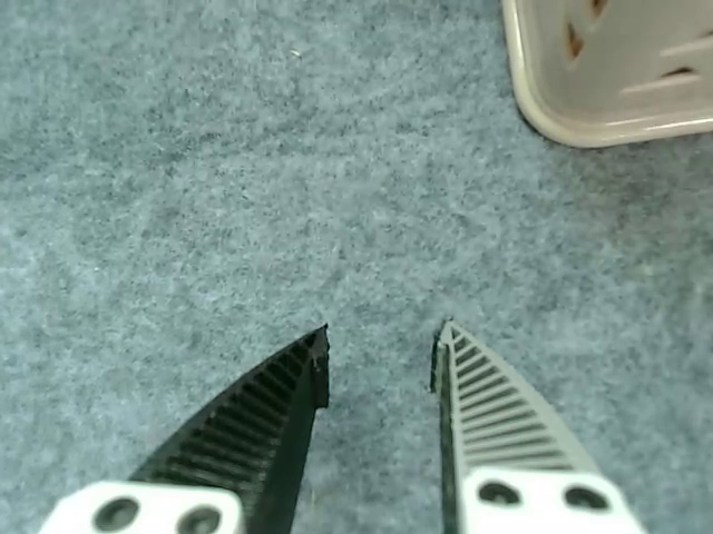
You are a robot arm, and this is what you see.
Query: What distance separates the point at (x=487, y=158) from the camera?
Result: About 126 mm.
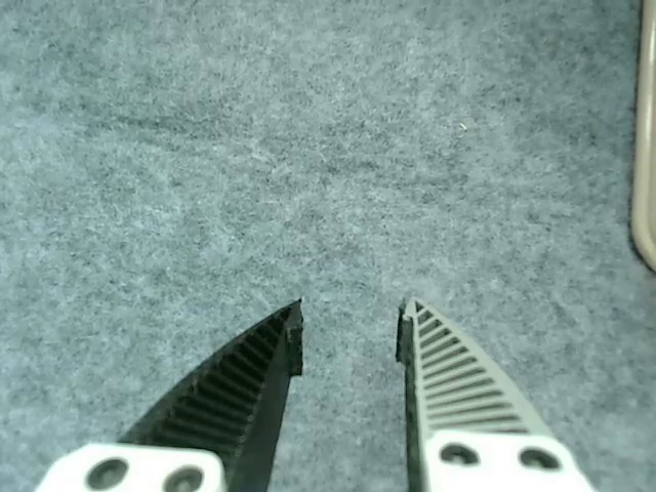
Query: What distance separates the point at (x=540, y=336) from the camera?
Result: About 134 mm.
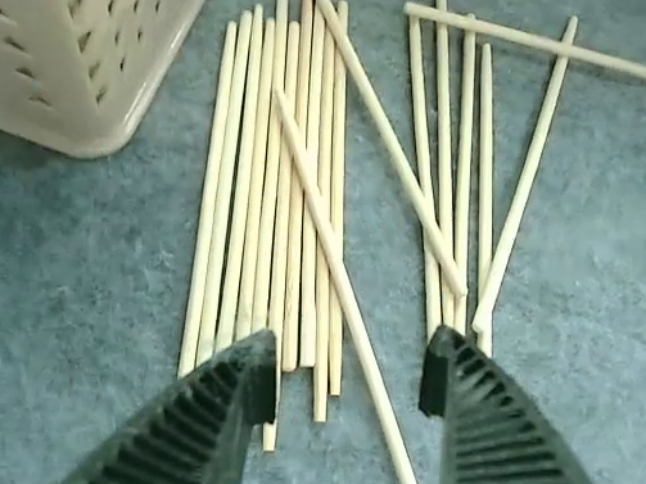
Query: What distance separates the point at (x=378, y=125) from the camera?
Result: About 274 mm.
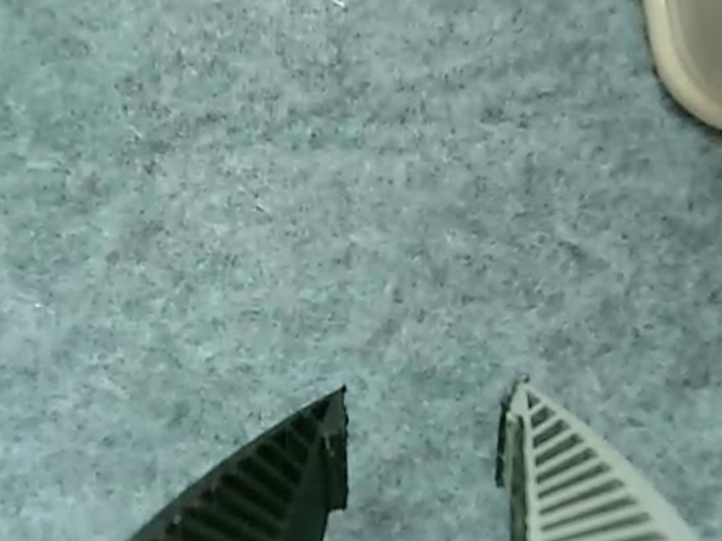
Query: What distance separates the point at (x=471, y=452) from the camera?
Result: About 124 mm.
